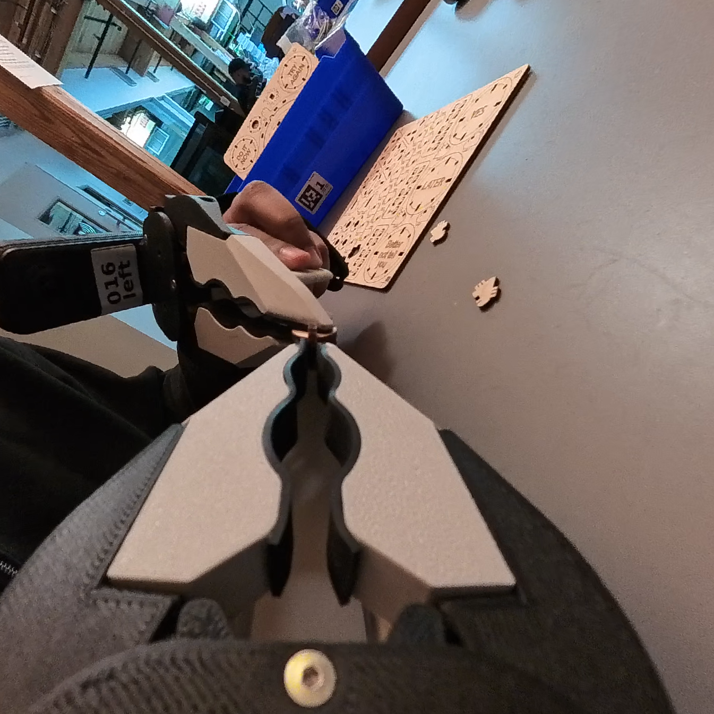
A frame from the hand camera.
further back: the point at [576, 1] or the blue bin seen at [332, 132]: the blue bin seen at [332, 132]
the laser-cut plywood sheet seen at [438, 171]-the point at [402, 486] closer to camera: the point at [402, 486]
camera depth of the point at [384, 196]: 41.1 centimetres
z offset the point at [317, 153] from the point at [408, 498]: 42.2 centimetres
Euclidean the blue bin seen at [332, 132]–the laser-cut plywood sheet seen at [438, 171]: 20.1 centimetres
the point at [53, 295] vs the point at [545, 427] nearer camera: the point at [545, 427]
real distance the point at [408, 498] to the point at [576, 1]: 38.7 centimetres
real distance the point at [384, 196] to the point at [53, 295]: 29.4 centimetres
